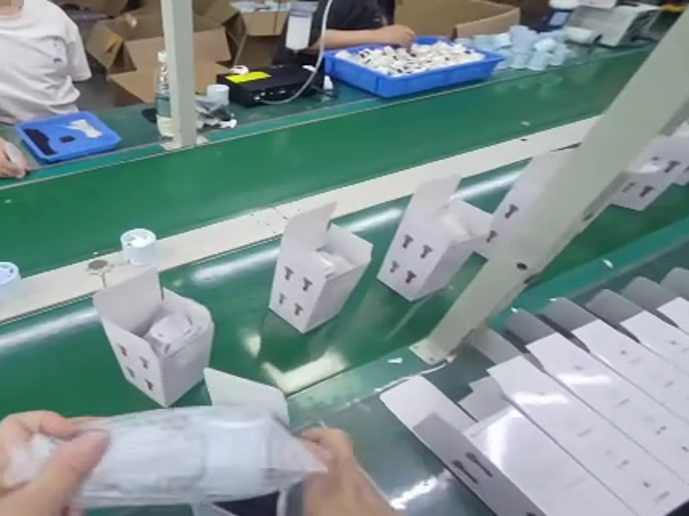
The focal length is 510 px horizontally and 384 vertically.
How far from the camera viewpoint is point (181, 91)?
90.9 cm

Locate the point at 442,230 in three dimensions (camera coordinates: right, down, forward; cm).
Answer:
(12.0, -4.9, 70.9)

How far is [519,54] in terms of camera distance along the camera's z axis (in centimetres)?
168.6

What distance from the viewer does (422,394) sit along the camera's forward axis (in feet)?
2.200

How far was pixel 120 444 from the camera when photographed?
30.3cm

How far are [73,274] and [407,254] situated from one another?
0.490m

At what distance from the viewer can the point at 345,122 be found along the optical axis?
1.463 metres

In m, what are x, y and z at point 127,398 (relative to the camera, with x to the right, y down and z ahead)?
(-0.333, 0.290, 0.749)

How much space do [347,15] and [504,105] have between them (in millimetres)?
596

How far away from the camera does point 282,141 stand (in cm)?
150.6

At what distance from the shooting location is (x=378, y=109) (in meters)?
1.444

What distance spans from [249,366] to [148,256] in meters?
0.299

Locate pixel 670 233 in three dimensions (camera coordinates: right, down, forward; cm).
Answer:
(56.3, -6.5, 108.1)

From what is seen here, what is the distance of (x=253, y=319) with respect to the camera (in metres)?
0.839

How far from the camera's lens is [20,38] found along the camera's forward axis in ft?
3.085
